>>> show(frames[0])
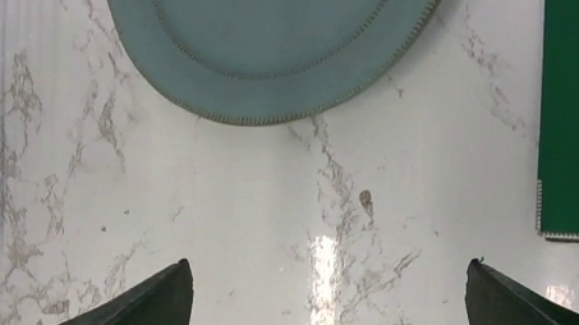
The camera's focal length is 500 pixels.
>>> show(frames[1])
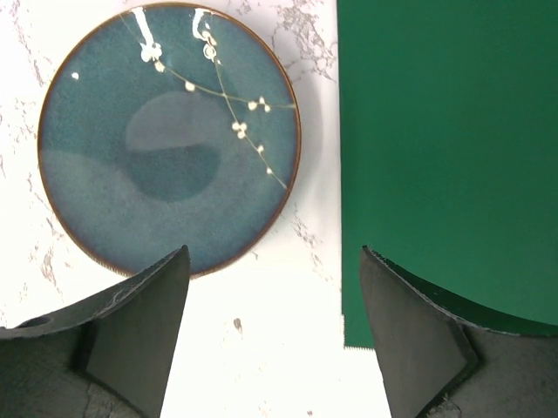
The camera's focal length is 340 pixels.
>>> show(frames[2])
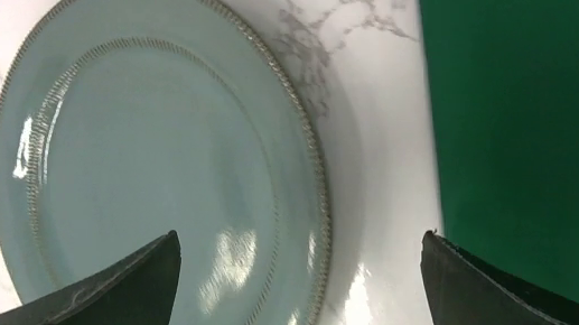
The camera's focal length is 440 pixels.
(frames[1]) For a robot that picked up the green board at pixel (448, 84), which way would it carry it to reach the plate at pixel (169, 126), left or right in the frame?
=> Left.
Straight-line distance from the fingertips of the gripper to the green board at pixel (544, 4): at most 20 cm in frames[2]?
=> Yes.
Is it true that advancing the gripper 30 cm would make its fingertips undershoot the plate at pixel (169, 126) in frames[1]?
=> No.
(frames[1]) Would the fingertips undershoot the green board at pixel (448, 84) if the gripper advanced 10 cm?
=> Yes.
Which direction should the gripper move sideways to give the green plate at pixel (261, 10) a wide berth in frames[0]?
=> Right.
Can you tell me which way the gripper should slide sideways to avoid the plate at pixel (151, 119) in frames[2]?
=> Right.
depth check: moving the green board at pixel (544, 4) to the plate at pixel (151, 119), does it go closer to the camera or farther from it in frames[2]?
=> Farther.
